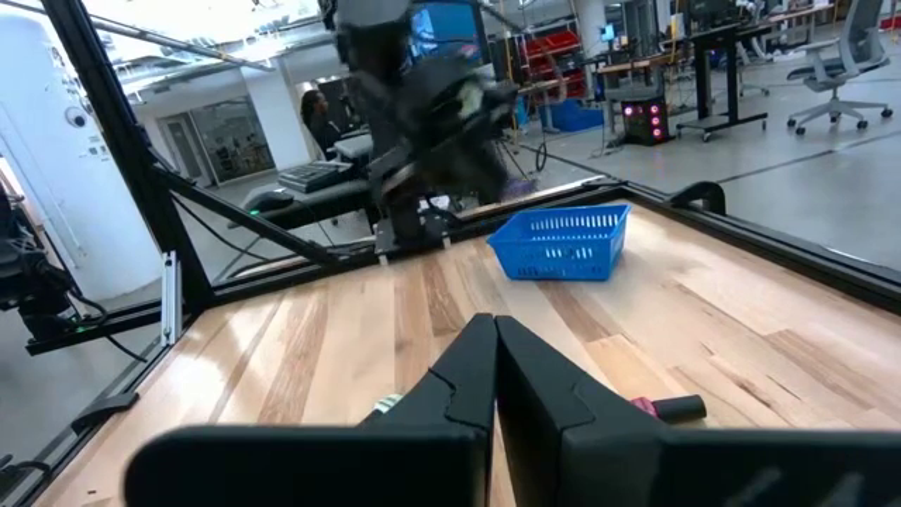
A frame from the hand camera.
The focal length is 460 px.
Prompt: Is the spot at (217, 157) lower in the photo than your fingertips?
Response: no

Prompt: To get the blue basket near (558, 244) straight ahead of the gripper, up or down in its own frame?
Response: down

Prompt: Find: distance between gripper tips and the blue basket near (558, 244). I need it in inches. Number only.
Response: 16.9

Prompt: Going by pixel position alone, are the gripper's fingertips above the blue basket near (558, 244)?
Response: no

